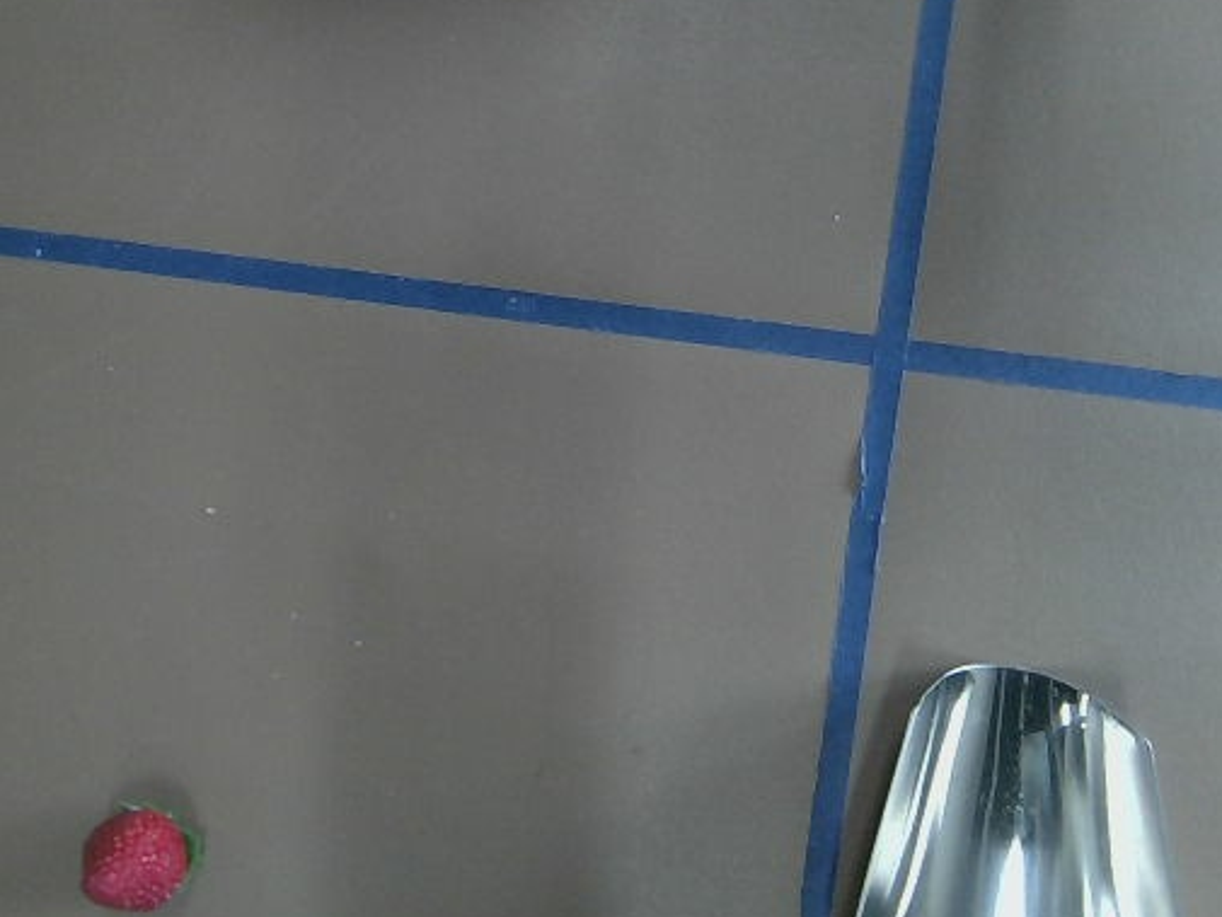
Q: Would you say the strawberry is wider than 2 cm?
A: Yes
